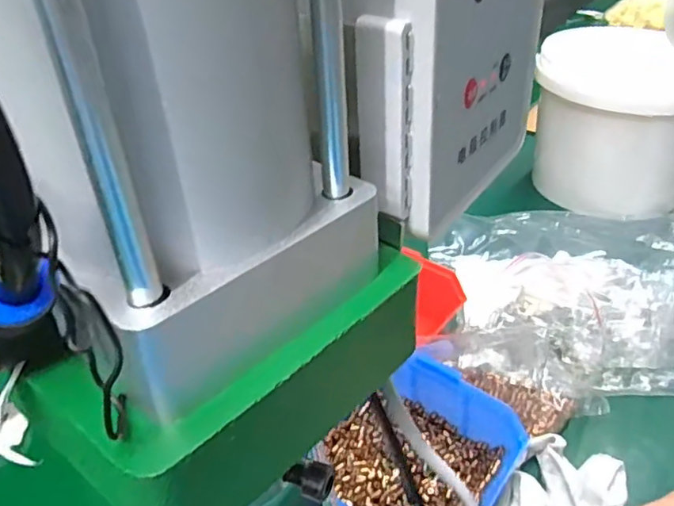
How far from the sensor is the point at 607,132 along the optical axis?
0.666m

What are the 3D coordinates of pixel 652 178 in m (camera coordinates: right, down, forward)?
(0.396, -0.094, 0.702)

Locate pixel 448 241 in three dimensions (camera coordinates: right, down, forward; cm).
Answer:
(13.3, -1.3, 68.8)

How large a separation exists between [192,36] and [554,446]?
0.415m

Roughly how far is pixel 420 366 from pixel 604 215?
0.418 m

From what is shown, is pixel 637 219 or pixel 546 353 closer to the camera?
pixel 546 353

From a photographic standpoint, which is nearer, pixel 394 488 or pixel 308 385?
pixel 308 385

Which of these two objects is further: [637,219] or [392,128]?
[637,219]

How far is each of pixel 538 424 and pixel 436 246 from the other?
26.9cm

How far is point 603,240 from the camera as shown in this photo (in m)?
0.686

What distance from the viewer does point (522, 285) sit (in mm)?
570

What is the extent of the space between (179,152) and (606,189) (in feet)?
2.290

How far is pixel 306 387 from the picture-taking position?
0.151m

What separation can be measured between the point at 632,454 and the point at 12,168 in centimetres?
47.7

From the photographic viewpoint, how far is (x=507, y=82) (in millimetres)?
207

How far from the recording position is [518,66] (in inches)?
8.26

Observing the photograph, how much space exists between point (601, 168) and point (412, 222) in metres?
0.601

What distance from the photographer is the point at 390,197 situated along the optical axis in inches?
6.92

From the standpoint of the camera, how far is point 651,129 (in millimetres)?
649

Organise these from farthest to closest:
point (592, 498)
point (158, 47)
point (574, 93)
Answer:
point (574, 93) → point (592, 498) → point (158, 47)

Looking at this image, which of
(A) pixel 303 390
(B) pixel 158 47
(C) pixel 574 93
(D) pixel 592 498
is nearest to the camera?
(B) pixel 158 47

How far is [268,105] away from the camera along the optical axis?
0.126 metres

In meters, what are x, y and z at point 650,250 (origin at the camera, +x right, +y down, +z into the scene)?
(0.371, -0.003, 0.661)
